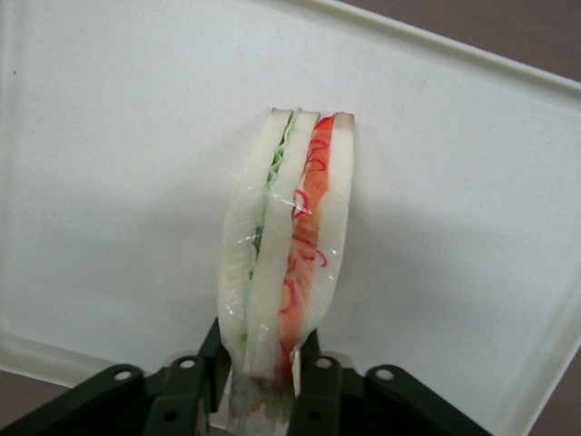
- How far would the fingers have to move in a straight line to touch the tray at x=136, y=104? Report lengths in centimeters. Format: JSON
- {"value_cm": 14.5}
